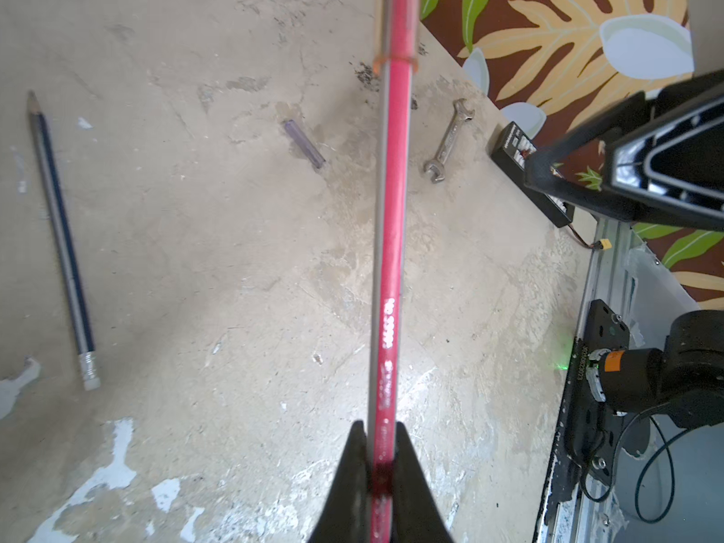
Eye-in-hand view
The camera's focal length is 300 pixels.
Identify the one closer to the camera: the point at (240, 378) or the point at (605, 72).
point at (240, 378)
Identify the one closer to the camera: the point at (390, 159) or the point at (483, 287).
point at (390, 159)
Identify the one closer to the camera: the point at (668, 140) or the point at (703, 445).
point at (668, 140)
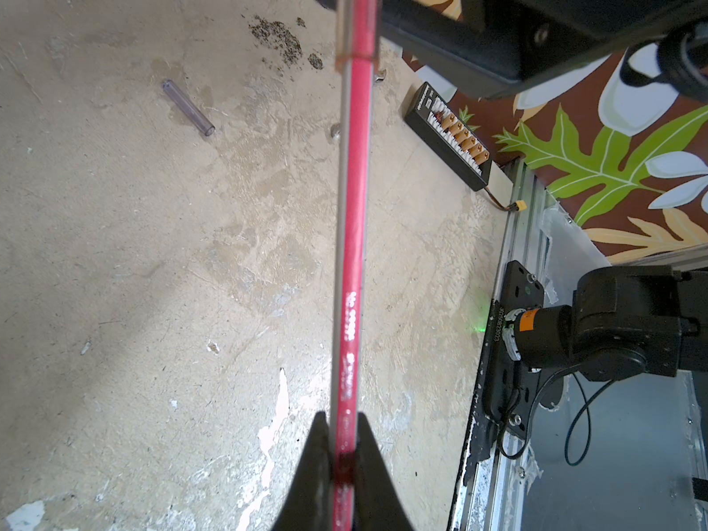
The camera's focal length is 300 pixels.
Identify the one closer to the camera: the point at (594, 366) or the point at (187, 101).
point at (187, 101)
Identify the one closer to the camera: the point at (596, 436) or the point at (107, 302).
point at (107, 302)
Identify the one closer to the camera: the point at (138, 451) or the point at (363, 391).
point at (138, 451)
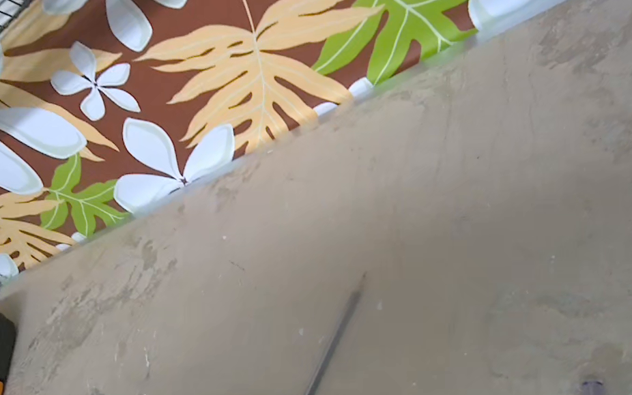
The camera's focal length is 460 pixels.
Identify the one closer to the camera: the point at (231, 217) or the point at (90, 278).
point at (231, 217)
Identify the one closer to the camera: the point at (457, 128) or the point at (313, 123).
point at (457, 128)
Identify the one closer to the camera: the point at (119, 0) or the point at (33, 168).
point at (119, 0)
